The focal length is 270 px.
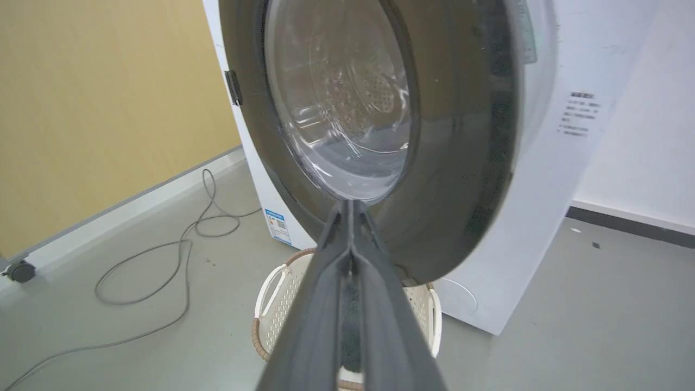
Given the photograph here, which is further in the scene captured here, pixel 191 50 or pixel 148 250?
pixel 191 50

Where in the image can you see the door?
(348, 98)

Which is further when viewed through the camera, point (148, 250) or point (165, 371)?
point (148, 250)

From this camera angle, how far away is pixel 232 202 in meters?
1.013

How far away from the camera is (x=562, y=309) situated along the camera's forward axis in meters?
0.582

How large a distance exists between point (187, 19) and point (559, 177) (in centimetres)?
118.0

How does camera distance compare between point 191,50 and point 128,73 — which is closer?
point 128,73

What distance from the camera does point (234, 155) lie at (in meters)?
1.255

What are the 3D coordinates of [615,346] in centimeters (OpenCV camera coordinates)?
(55.1, 31.2, 50.8)

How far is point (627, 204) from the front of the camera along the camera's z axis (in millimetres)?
703

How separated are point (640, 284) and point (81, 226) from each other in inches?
63.76

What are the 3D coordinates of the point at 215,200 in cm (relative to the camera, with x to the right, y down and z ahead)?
(-51.3, 2.5, 104.0)

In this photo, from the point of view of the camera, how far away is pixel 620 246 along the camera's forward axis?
2.326 ft

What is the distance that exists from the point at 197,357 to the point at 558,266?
89.0cm

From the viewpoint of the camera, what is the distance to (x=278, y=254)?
778 millimetres

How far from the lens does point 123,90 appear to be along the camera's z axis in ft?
2.726

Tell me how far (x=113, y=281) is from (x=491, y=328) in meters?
0.977

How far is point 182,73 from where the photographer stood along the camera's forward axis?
3.136ft
